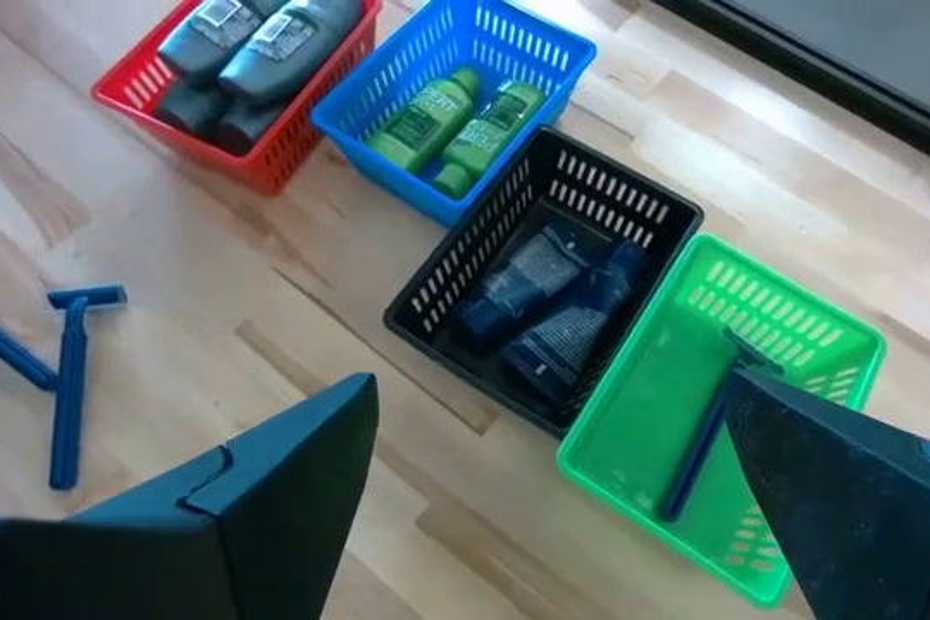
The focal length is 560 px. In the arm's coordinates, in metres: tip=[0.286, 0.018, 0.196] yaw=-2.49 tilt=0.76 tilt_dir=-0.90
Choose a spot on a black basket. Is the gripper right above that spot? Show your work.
Black basket: pixel (543, 286)
Going straight down, the gripper lands at: (538, 495)
Gap right in the picture ~ 0.005 m
Gap up in the picture ~ 0.117 m
Picture right, in the arm's axes = (cos(yaw), sin(yaw)) = (cos(-2.49), sin(-2.49)) = (-0.795, -0.606)
Picture up, in the arm's axes = (-sin(yaw), cos(yaw)) = (0.606, -0.795)
Move = gap right * picture right + gap up * picture up = 0.005 * (-0.795, -0.606) + 0.117 * (0.606, -0.795) = (0.067, -0.096) m
Goal = tip + move = (0.286, 0.018) + (0.067, -0.096) = (0.353, -0.078) m
Length of the move = sqrt(0.067**2 + (-0.096)**2) = 0.117 m
Lined up (within 0.02 m)? 0.117 >= 0.02, so no
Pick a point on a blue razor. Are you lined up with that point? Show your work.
Blue razor: pixel (705, 440)
Going straight down, the gripper lands at: (538, 495)
Gap right in the picture ~ 0.094 m
Gap up in the picture ~ 0.030 m
Picture right, in the arm's axes = (cos(yaw), sin(yaw)) = (cos(-2.49), sin(-2.49)) = (-0.795, -0.606)
Picture up, in the arm's axes = (-sin(yaw), cos(yaw)) = (0.606, -0.795)
Move = gap right * picture right + gap up * picture up = 0.094 * (-0.795, -0.606) + 0.030 * (0.606, -0.795) = (-0.057, -0.081) m
Goal = tip + move = (0.286, 0.018) + (-0.057, -0.081) = (0.229, -0.063) m
Length of the move = sqrt((-0.057)**2 + (-0.081)**2) = 0.099 m
Lined up (within 0.02 m)? 0.099 >= 0.02, so no
